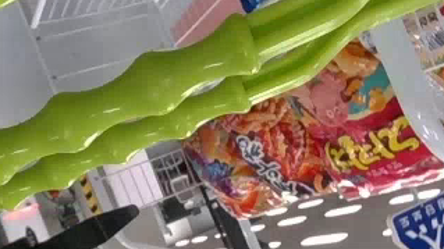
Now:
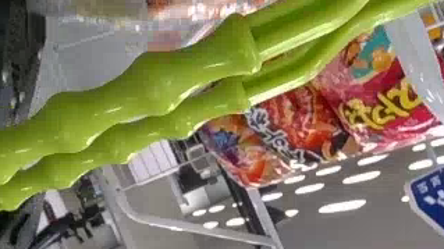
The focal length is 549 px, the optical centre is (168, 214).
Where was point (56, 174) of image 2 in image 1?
moved
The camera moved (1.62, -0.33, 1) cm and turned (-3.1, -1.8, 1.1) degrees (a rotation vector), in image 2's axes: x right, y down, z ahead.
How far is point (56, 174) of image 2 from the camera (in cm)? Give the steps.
In image 1: it moved, so can't triangulate
Estimated depth ≈ 13.5 cm
